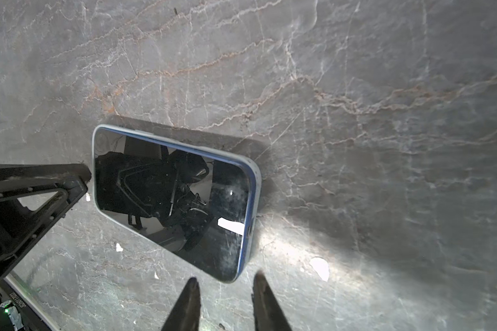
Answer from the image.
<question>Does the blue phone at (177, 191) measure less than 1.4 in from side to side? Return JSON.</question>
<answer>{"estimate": false}</answer>
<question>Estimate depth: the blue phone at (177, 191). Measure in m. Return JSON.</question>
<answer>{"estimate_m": 0.144}</answer>
